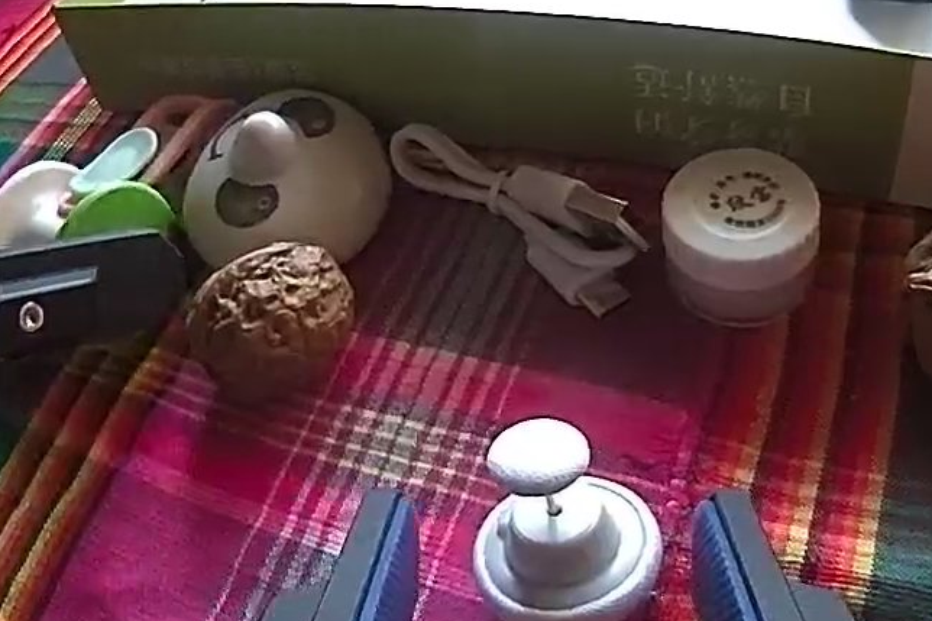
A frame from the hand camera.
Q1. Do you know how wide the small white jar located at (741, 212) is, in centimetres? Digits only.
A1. 2.5

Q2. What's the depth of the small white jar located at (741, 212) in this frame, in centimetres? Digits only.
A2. 14.5

